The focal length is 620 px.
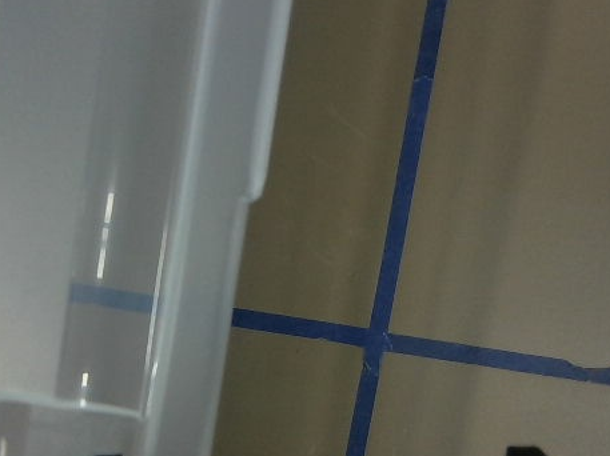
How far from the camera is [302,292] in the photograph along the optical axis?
32.1 cm

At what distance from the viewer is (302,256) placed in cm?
32.0

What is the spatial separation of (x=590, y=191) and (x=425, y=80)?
10.3 centimetres

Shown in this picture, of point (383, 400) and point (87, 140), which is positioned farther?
point (383, 400)

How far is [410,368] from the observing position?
1.077ft

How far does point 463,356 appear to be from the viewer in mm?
329

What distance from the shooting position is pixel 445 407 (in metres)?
0.331

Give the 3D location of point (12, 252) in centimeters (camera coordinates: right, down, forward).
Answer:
(-15.0, 1.3, 30.9)

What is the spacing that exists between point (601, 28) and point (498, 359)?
0.176 metres

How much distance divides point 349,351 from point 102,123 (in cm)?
17.3

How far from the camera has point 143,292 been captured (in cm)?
31.6

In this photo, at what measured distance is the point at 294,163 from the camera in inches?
12.41

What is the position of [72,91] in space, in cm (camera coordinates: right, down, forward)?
(-11.6, -6.9, 30.4)

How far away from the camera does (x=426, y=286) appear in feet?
1.066

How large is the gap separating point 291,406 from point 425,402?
0.071 metres

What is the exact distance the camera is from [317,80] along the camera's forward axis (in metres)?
0.312

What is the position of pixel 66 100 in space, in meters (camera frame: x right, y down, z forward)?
(-0.120, -0.064, 0.305)

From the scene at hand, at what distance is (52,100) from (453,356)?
0.802 ft

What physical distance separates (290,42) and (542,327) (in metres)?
0.198
